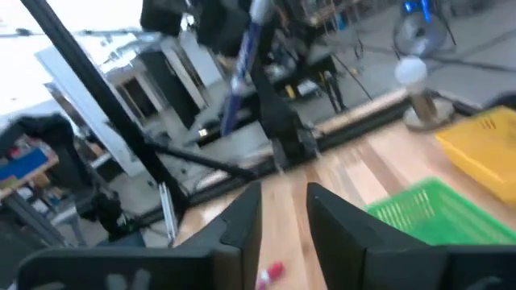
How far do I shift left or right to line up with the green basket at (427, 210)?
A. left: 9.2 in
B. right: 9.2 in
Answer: B
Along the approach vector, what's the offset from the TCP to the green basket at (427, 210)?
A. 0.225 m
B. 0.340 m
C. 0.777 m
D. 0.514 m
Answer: A
